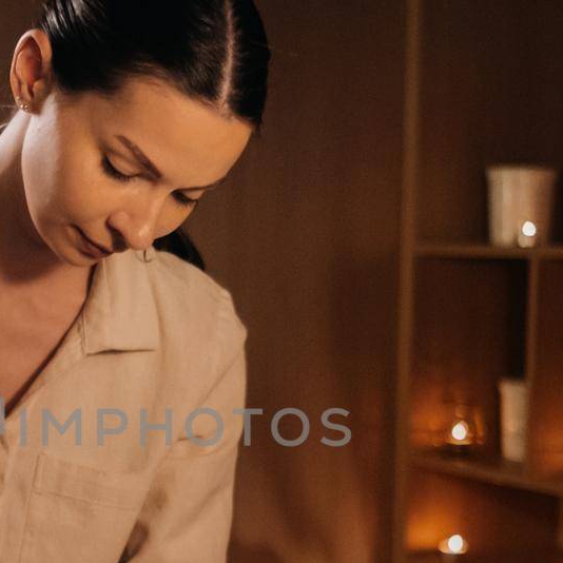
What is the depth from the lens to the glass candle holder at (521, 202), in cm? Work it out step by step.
Edges: (521, 165), (521, 249)
True size parallel to the image plane: about 16.2 cm
Size in pixels = 249 - 165 = 84 px
Focal length: about 1490 px
Depth = focal length * true size / size in pixels = 1490 * 16.2 / 84 = 287.4 cm
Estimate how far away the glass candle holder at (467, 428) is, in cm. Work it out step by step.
Edges: (464, 402), (464, 455)
True size parallel to the image plane: about 10.7 cm
Size in pixels = 455 - 402 = 53 px
Depth = focal length * true size / size in pixels = 1490 * 10.7 / 53 = 300.8 cm
